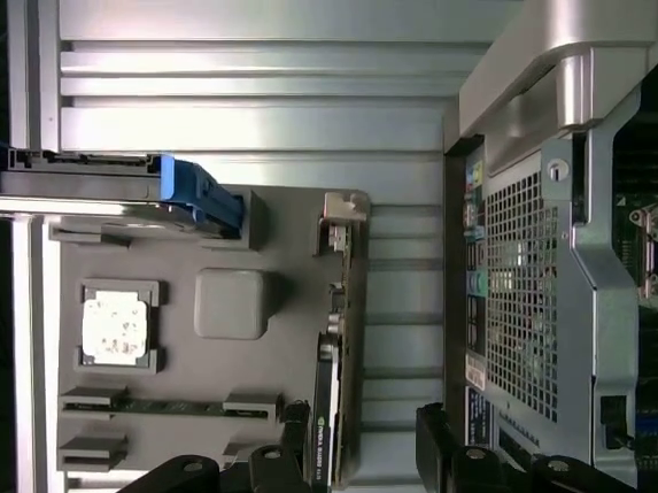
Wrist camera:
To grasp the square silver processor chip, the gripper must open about 4.5 cm.
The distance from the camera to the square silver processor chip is 30.6 cm.
